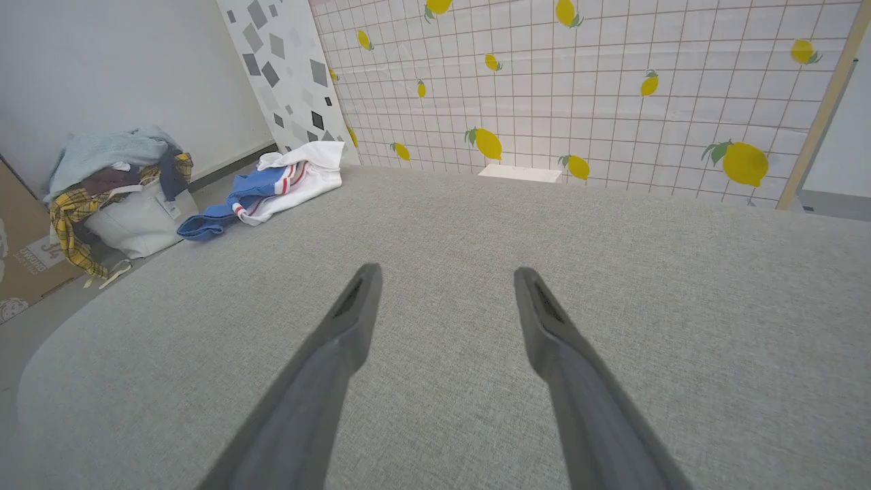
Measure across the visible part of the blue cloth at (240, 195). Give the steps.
Physical size: about 15.9 cm
Opposite edges: (182, 236), (282, 167)
Apparent size = sqrt((282 - 182)^2 + (236 - 167)^2) = 121 px
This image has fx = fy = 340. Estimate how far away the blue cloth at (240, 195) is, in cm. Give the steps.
Depth = focal length * physical size / apparent size = 340 * 15.9 / 121 = 44.7 cm
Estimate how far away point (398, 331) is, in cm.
24.9
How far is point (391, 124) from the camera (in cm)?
114.2
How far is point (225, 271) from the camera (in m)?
0.37
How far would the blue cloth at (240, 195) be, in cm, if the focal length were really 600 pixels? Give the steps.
Depth = focal length * physical size / apparent size = 600 * 15.9 / 121 = 78.8 cm
